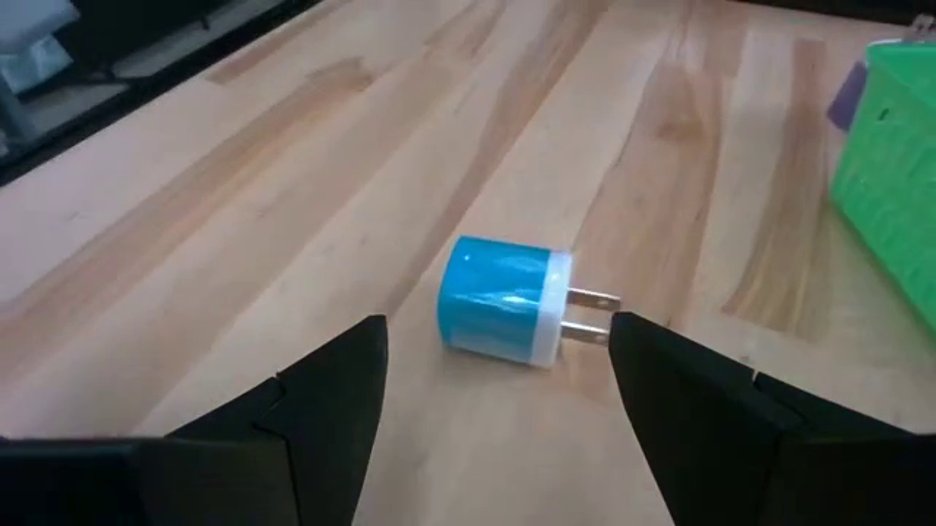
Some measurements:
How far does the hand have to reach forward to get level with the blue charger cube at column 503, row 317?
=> The blue charger cube at column 503, row 317: 0.019 meters.
